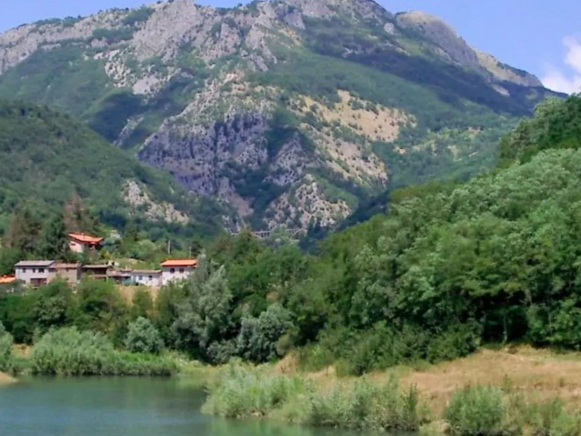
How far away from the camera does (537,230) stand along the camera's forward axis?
6728 centimetres

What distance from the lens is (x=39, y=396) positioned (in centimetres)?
7710

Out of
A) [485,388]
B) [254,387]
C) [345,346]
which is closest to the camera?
[485,388]

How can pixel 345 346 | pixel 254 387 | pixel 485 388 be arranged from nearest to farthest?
pixel 485 388, pixel 254 387, pixel 345 346

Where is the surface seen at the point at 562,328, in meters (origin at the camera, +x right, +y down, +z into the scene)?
(13.59, 5.52, 62.50)

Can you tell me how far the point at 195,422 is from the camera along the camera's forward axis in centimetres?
6066

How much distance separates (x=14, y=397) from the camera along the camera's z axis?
75.4m

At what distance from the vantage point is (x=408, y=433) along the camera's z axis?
5226 cm

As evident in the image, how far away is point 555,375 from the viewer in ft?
174

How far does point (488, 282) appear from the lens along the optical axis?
66117 mm

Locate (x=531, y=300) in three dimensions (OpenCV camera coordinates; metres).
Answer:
(12.61, 4.29, 65.55)

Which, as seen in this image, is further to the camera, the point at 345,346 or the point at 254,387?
the point at 345,346

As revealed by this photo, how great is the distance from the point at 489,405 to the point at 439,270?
18841mm

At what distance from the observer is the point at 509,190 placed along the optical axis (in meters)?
76.3

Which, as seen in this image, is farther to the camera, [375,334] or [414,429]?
[375,334]

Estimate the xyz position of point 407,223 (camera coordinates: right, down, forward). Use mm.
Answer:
(7337, 365, 78547)

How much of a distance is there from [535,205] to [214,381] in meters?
21.3

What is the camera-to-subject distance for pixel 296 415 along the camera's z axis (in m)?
57.5

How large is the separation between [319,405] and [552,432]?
36.3ft

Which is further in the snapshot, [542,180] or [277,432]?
[542,180]

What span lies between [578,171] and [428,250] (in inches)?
446

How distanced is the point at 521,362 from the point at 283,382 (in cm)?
1148

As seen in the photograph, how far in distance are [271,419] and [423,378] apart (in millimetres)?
7514
